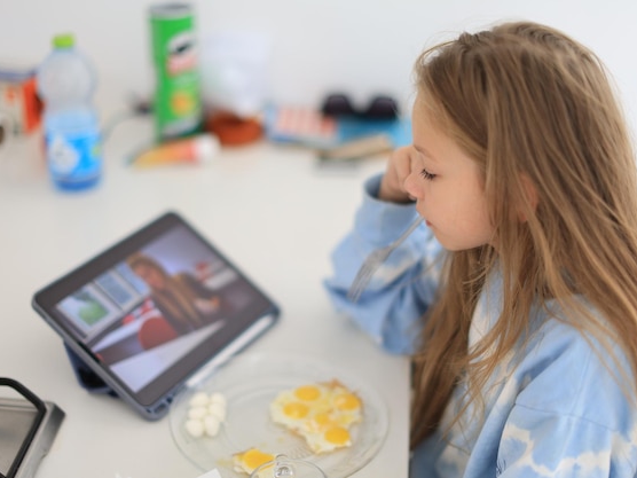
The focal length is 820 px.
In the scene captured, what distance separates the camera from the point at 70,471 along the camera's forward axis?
82 cm

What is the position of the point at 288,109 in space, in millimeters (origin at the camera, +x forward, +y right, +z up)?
(1585, -59, 251)

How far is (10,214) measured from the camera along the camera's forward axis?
4.16 feet

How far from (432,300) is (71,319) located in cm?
45

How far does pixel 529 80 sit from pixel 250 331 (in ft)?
1.56

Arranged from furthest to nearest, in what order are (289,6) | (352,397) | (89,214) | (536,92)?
(289,6) > (89,214) > (352,397) > (536,92)

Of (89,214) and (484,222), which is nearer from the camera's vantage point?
(484,222)

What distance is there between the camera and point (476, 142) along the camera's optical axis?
29.7 inches

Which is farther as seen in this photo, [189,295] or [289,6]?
[289,6]

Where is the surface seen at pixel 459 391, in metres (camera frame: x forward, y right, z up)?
(0.96, 0.17, -0.18)

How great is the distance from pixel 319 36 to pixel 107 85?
1.46ft

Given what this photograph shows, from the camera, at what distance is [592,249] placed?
0.75 meters

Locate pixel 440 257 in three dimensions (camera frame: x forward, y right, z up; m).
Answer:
(1.04, 0.15, -0.02)

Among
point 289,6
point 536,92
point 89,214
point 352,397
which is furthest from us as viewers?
point 289,6

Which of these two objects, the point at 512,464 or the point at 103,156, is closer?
the point at 512,464

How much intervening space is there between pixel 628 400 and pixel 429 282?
0.35m

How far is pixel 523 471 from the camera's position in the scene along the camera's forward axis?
29.4 inches

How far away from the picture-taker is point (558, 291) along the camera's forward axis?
2.49ft

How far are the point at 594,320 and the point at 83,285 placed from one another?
56cm

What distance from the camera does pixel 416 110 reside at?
2.67 feet

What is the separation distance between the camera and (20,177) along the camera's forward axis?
1381mm

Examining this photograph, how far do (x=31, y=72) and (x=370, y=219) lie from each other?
31.9 inches

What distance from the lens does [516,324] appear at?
31.7 inches
